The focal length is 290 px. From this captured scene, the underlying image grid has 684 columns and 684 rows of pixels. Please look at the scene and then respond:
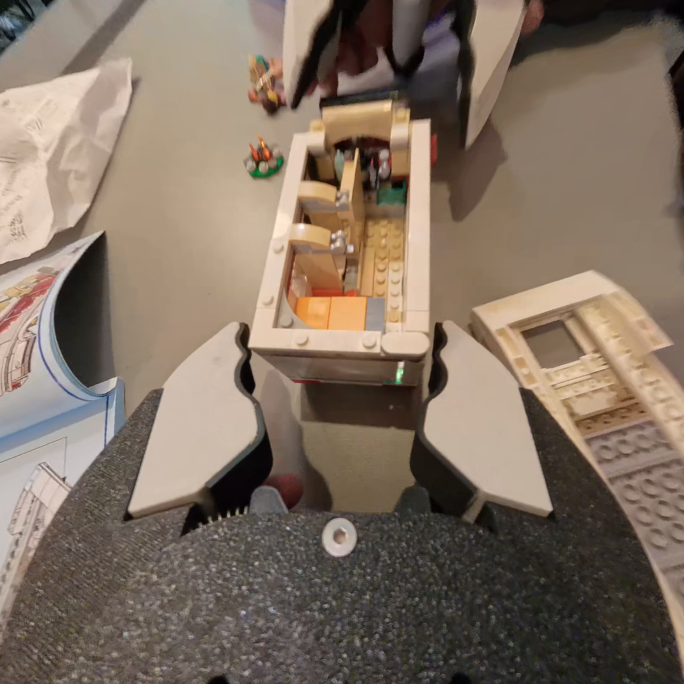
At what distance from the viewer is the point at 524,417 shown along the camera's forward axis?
0.253 ft

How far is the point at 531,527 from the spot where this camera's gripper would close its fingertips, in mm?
106

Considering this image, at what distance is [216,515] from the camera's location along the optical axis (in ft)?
0.21

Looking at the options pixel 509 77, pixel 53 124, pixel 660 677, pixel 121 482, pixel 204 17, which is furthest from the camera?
pixel 204 17

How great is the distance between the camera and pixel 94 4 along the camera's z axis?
417 mm

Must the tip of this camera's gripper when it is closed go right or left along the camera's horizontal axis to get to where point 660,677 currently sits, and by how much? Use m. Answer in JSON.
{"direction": "right", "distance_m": 0.044}

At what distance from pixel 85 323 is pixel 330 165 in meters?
0.20

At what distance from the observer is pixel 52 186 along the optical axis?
22.7cm

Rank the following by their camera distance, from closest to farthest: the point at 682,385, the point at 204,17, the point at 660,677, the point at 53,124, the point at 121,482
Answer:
1. the point at 660,677
2. the point at 121,482
3. the point at 682,385
4. the point at 53,124
5. the point at 204,17

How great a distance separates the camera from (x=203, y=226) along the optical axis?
0.738 feet

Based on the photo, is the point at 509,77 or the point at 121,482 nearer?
the point at 121,482

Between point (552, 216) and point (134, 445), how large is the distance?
24.0cm

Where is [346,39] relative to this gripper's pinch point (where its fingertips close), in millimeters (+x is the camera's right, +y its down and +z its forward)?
(3, -195, 50)

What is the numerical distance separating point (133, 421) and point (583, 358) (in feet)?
0.62

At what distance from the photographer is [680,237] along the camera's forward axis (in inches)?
6.52

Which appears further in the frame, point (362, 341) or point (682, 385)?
point (682, 385)

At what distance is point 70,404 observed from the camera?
0.16 metres

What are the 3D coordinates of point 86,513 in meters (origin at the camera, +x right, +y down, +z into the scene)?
(-0.050, 0.034, 0.056)

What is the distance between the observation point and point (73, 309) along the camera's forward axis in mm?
213

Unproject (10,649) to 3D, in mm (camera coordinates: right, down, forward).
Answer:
(-48, 44, 41)

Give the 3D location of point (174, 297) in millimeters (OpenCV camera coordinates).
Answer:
(-119, -32, 204)

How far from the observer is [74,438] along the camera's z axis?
0.549 feet

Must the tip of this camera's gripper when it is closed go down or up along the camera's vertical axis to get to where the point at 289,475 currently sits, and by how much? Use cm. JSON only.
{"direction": "down", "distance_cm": 8.0}

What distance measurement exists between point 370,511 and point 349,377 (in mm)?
67

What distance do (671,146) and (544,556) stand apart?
281 millimetres

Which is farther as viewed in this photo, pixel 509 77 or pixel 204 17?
pixel 204 17

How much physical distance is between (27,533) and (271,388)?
0.479ft
